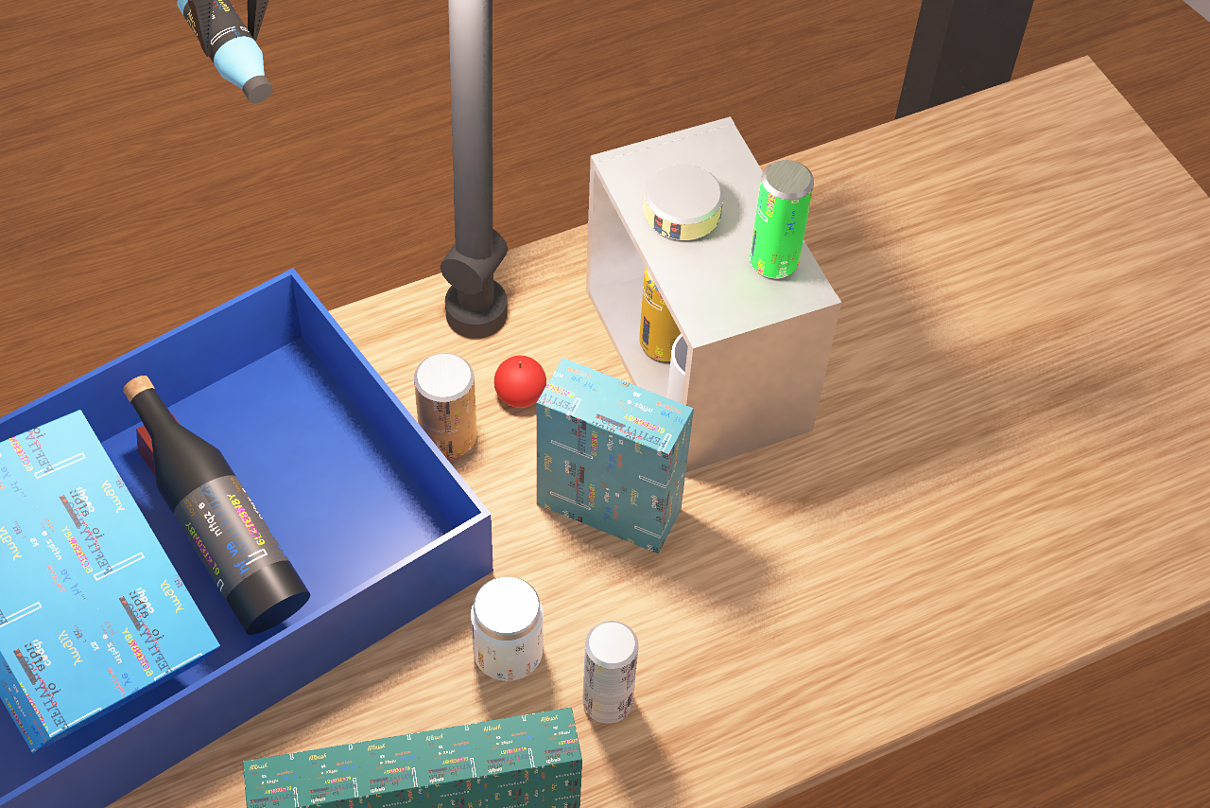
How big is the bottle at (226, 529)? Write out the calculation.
Actual span ≈ 30.9 cm
Edges: (132, 379), (283, 621)
Span in the image = √((283 − 132)² + (621 − 379)²) = 285 px
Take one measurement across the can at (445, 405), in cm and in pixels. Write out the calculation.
Actual span ≈ 6.3 cm
Edges: (417, 407), (475, 404)
Span in the image = √((475 − 417)² + (407 − 404)²) = 58 px
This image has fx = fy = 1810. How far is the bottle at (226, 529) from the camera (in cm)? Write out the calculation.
Depth = focal length × actual span / span in the image = 1810 × 30.9 / 285 = 196.2 cm
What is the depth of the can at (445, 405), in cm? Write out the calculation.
Depth = focal length × actual span / span in the image = 1810 × 6.3 / 58 = 196.6 cm
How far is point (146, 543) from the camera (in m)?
1.84
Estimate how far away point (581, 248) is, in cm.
225.0
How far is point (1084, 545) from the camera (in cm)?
202.7
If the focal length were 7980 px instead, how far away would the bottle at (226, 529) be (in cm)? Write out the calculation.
Depth = focal length × actual span / span in the image = 7980 × 30.9 / 285 = 865.2 cm
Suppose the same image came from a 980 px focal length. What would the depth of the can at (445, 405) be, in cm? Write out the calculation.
Depth = focal length × actual span / span in the image = 980 × 6.3 / 58 = 106.4 cm
